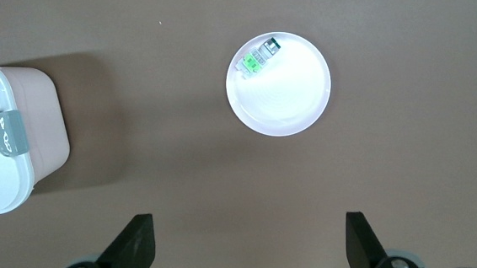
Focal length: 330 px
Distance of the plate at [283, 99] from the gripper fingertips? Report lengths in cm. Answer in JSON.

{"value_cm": 43.6}

